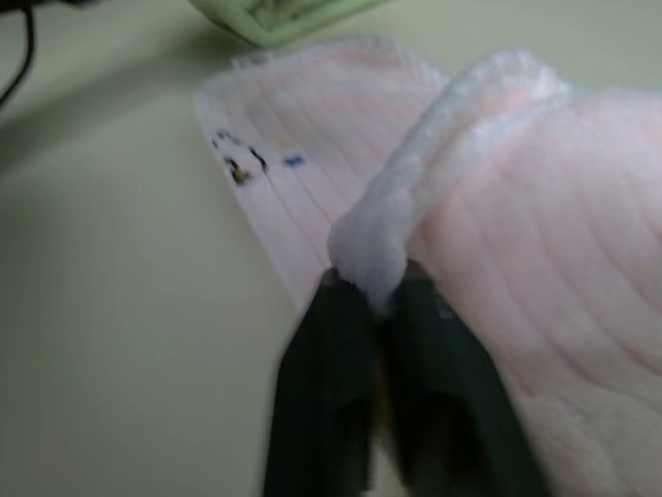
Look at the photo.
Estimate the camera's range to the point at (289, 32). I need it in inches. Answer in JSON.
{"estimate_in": 11.0}

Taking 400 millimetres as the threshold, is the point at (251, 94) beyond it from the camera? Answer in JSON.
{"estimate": false}

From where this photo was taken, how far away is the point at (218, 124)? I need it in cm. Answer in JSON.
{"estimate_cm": 22.1}

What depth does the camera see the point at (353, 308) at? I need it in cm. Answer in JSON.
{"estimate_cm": 6.6}

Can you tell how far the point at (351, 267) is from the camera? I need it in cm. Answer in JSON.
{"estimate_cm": 7.6}

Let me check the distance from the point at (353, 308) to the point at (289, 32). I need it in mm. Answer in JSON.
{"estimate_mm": 267}

